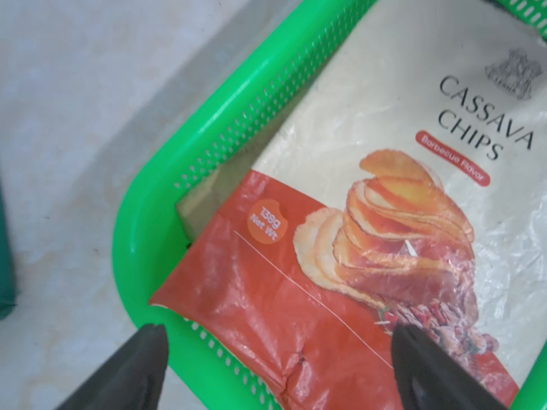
* **the cream-and-red crinkly cassava chip bag at (403, 148) relative offset (hand frame):** Right: 8.3 centimetres, up: 1.9 centimetres and forward: 10.0 centimetres.
